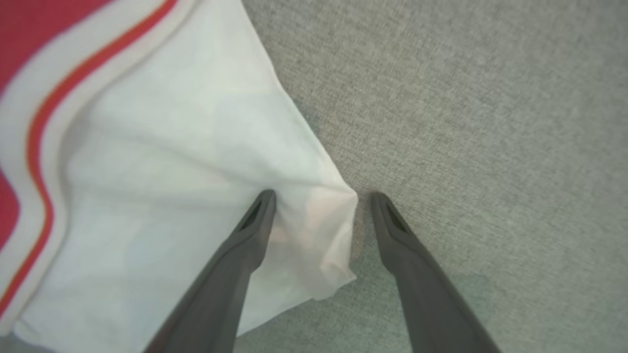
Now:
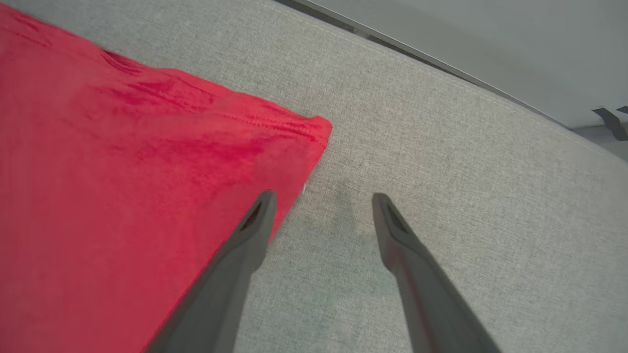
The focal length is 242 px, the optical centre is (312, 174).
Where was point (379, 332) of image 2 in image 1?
[443, 23]
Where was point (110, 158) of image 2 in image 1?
out of view
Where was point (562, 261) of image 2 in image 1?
out of view
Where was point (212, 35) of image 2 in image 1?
out of view
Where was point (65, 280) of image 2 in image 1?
out of view
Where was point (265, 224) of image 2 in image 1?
on the gripper
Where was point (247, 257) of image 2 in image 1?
on the gripper
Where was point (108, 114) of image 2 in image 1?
out of view
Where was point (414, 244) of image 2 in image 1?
on the gripper
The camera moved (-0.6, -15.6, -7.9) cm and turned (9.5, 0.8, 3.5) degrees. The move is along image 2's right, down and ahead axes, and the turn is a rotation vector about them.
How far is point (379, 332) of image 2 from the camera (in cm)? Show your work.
In image 1: (443, 23)
Lens distortion: small
Corrected for the turn = (443, 23) rotated by (-9.5, -0.8, -3.5) degrees = (421, 68)
Shift in y = 68 - 332 = -264 px
Pixels from centre = 68 - 174 = -106 px
Depth = (focal length * move down - pixels from centre * move ahead) / shift = (242 * (-15.6) - (-106) * (-7.9)) / (-264) = (-3775.2 - 837.4) / (-264) = -4612.6 / (-264) = 17.5 cm
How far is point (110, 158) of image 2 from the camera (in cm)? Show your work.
In image 1: out of view, so can't triangulate
Estimated depth: about 15.6 cm
